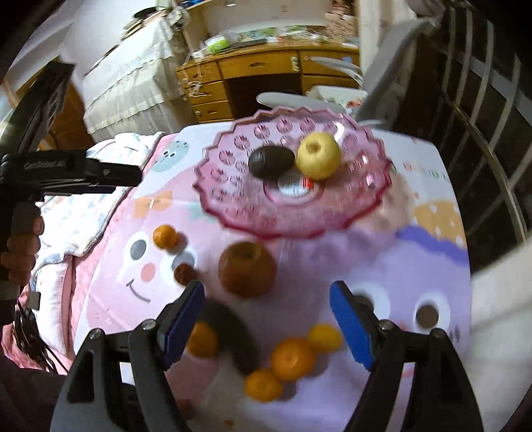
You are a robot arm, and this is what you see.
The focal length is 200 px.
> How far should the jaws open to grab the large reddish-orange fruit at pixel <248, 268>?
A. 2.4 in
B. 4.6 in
A
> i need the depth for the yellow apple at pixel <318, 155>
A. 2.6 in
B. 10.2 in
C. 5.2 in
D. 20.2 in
B
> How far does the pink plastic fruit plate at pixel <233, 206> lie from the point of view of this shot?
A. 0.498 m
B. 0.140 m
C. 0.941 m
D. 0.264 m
D
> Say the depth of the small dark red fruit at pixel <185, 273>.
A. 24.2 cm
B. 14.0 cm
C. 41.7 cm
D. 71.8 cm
A
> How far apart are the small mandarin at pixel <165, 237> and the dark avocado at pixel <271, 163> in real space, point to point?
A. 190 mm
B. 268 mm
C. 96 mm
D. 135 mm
A
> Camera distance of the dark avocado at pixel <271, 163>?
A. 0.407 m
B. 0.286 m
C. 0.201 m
B
